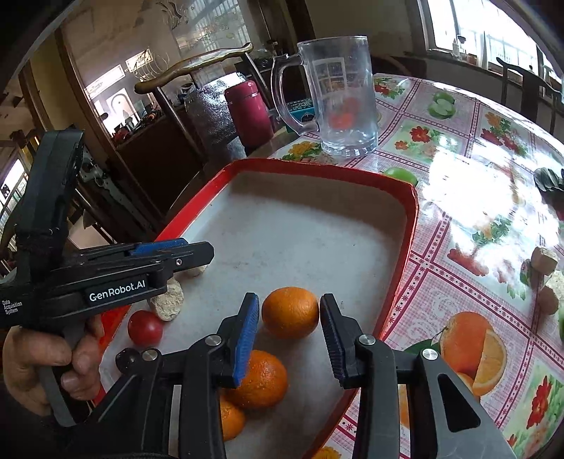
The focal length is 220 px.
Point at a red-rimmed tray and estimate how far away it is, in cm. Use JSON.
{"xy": [322, 230], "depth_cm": 18.2}
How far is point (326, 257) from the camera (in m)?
0.165
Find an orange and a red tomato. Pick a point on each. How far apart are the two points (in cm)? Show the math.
Orange: pixel (290, 309), depth ≈ 11.1 cm
Red tomato: pixel (143, 326), depth ≈ 13.5 cm
Offset in the image plane ≈ 11.9 cm
Depth offset = 13.5 - 11.1 = 2.4 cm
Distance = sqrt(offset in the image plane^2 + depth offset^2) = sqrt(11.9^2 + 2.4^2) = 12.1 cm
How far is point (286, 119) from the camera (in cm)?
23.4
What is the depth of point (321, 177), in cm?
20.2
